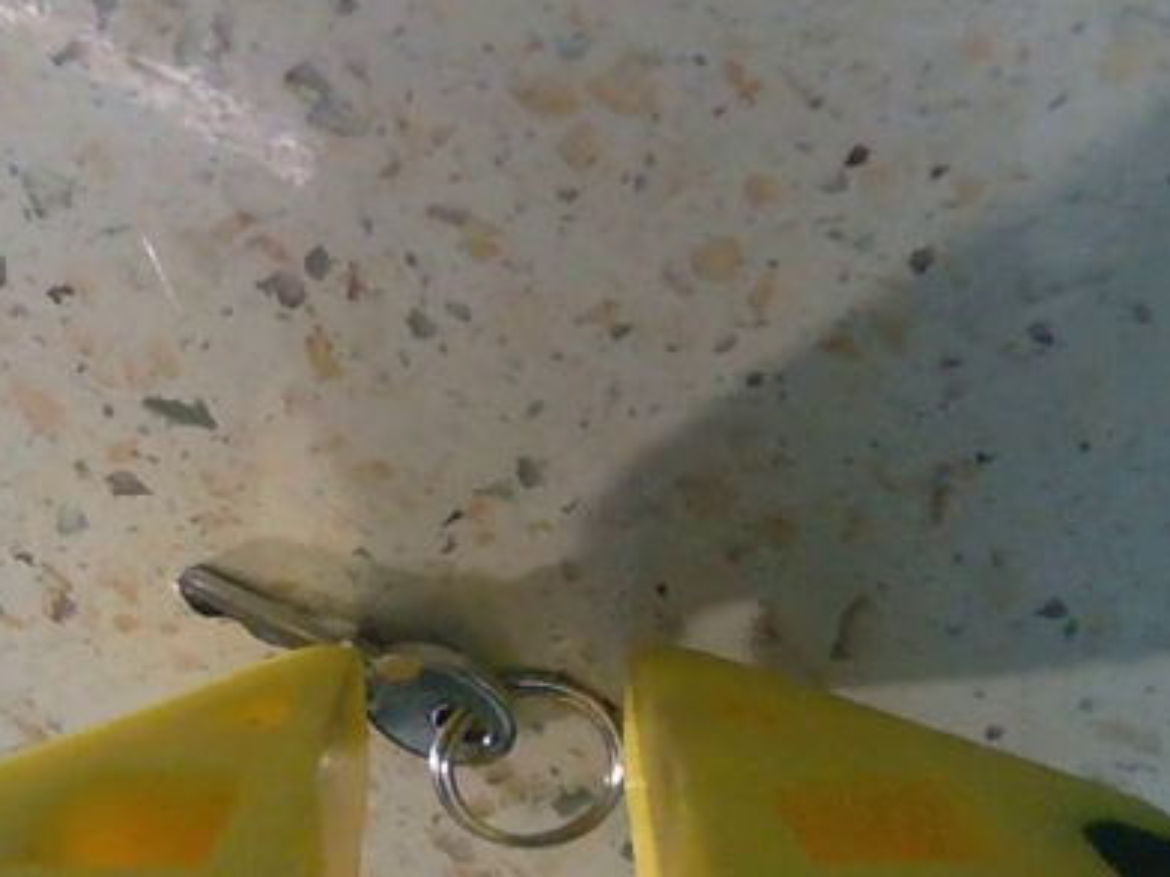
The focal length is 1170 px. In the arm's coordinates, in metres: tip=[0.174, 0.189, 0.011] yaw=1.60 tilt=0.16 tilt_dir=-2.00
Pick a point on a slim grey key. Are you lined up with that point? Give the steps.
Slim grey key: at (299, 615)
Going straight down, the gripper lands at: (497, 678)
Gap right in the image ≈ -0.017 m
Gap up in the image ≈ 0.003 m
Image right, in the arm's axes = (cos(yaw), sin(yaw)) = (cos(1.60), sin(1.60)) = (-0.029, 1.000)
Image up, in the arm's axes = (-sin(yaw), cos(yaw)) = (-1.000, -0.029)
Move = gap right × image right + gap up × image up = -0.017 × (-0.029, 1.000) + 0.003 × (-1.000, -0.029) = (-0.003, -0.017) m
New position = tip + move = (0.174, 0.189) + (-0.003, -0.017) = (0.171, 0.172) m
Length of the move = √((-0.003)² + (-0.017)²) = 0.017 m
Lined up (within 0.02 m)? 0.017 < 0.02, so yes
